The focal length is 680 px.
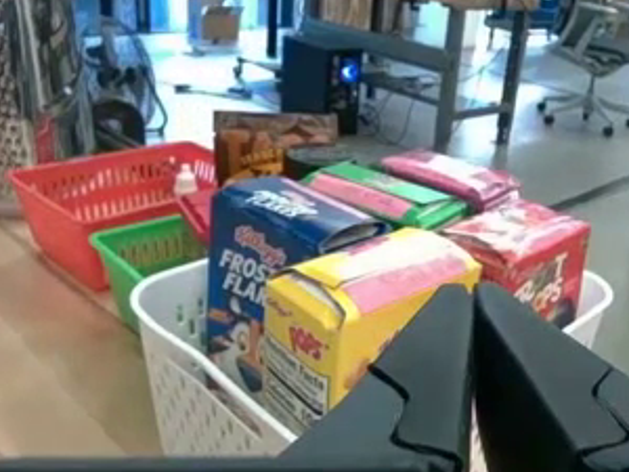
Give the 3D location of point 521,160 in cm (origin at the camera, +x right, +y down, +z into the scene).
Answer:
(88.8, -32.2, 281.2)

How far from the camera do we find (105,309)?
1.508ft

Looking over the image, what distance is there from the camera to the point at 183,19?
402.7cm

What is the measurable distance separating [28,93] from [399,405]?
1.842 ft

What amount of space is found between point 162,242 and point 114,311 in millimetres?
54

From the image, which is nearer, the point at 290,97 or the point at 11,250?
the point at 11,250

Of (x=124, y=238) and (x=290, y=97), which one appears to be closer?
(x=124, y=238)

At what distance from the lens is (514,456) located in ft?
0.25

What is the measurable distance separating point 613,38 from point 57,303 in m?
3.43

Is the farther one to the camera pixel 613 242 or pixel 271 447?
pixel 613 242

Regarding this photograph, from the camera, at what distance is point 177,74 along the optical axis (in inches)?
143.21

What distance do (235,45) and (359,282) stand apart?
13.423ft

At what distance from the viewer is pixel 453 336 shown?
0.08 metres

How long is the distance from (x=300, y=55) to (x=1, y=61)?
110.82 inches

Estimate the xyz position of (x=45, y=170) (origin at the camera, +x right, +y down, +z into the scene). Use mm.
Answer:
(-188, -47, 516)

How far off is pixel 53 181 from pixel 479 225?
0.35m

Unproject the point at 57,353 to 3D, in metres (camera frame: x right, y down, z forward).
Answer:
(-0.142, 0.066, 0.413)

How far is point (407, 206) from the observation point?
0.30m

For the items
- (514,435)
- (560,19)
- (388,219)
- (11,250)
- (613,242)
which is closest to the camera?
(514,435)

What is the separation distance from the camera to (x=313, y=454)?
0.193 feet

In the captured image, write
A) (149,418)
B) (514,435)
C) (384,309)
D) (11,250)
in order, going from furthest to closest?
(11,250), (149,418), (384,309), (514,435)

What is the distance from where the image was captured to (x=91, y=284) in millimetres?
466

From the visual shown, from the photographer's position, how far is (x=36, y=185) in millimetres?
513
